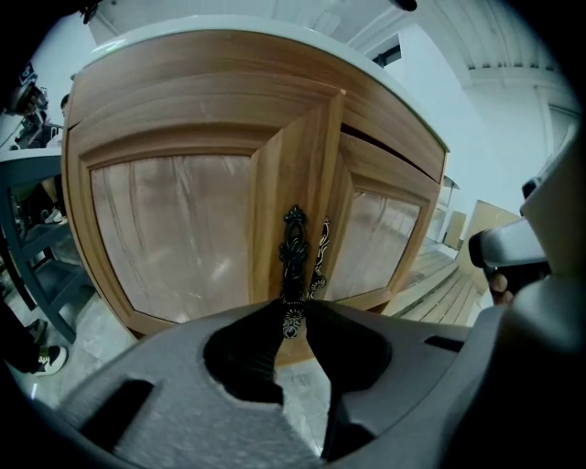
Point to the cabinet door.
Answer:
(284,174)

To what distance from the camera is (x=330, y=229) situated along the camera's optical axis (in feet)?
0.485

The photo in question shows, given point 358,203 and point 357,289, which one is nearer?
point 358,203

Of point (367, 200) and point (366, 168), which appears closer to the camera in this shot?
point (366, 168)

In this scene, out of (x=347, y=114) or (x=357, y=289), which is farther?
(x=357, y=289)

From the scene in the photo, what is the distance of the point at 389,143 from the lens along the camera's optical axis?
0.126 meters

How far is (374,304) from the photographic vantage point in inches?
10.29

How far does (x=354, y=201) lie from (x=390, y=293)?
0.894ft

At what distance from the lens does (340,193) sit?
13.4 cm

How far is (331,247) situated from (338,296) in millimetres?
117

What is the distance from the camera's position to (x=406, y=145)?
13.3 cm

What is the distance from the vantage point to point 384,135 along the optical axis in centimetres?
12.0

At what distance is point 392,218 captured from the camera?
0.179 meters

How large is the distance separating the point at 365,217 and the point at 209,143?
0.188 m

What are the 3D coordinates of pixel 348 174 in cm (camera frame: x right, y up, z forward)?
(5.6, 5.8, 12.8)

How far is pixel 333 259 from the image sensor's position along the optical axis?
0.554 ft

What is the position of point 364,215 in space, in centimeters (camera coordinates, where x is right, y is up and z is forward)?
(9.1, 2.0, 16.2)

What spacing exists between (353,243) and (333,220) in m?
0.056
